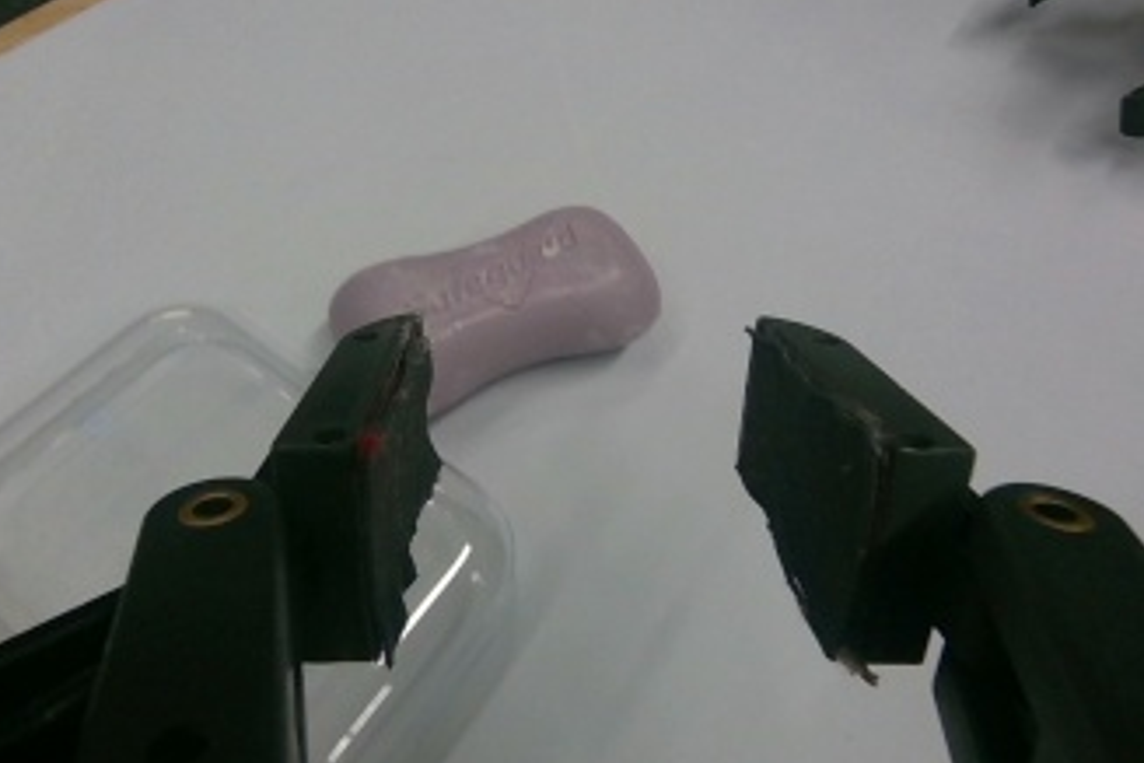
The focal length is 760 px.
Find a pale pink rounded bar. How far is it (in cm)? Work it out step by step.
Location: (537, 295)
Opposite edges: (473, 245), (518, 370)
Span in the image = √((518 - 473)² + (370 - 245)²) = 133 px
Actual span ≈ 3.8 cm
Distance = focal length · actual span / span in the image = 760 · 3.8 / 133 = 21.7 cm
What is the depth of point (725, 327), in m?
0.24
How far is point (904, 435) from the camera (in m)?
0.07
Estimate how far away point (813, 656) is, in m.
0.18
